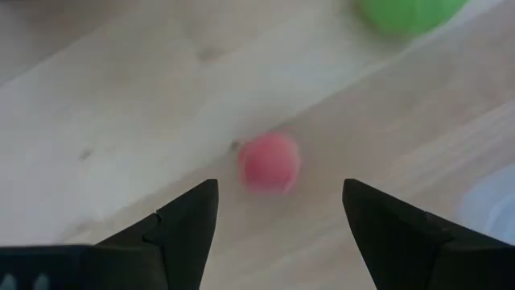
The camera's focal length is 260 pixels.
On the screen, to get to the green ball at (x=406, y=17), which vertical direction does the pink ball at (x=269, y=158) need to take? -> Up
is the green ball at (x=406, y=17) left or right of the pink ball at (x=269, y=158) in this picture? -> Right
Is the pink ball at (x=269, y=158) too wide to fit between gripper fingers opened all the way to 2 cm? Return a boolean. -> True
